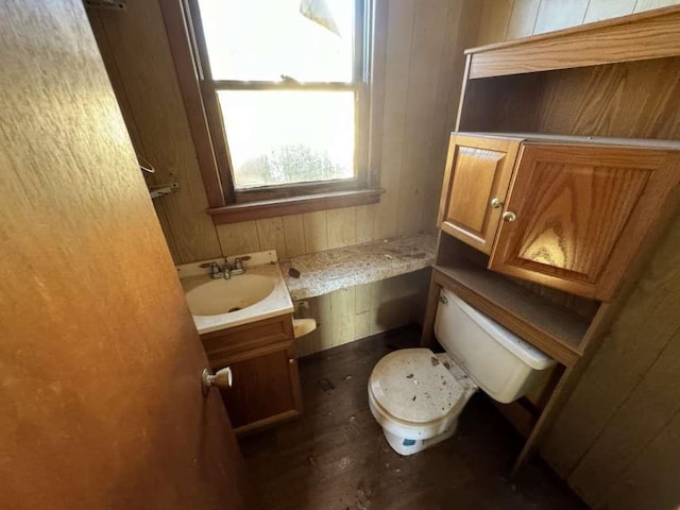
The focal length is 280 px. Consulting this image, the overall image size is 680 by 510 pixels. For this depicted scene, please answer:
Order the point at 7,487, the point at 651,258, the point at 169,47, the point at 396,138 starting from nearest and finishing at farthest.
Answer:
the point at 7,487 < the point at 651,258 < the point at 169,47 < the point at 396,138

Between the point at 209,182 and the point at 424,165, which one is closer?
the point at 209,182

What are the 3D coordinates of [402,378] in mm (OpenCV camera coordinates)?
(262, 521, 1182)

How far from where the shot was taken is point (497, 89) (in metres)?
1.09

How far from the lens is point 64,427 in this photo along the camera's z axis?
12.0 inches

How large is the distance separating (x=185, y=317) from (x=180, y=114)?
803mm

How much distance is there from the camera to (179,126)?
1.05m

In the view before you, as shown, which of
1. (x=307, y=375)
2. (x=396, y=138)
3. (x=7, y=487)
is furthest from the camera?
(x=307, y=375)

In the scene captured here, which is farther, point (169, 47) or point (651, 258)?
point (169, 47)

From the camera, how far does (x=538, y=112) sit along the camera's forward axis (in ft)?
3.46

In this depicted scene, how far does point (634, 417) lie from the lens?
90cm

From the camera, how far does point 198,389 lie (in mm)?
651

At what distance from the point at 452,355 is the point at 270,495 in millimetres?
982

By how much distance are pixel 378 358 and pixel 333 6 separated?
178cm

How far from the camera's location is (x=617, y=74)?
2.75ft

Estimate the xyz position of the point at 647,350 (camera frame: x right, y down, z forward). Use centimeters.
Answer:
(92, 29, 84)

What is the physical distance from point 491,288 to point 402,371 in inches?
20.2

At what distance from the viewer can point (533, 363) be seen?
950 mm

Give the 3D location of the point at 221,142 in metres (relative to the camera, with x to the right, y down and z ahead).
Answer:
(-0.48, -0.46, 1.15)

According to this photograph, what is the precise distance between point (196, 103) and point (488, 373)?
1.53 m

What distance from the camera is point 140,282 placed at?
48 centimetres

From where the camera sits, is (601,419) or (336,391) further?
(336,391)

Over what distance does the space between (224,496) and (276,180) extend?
1140mm
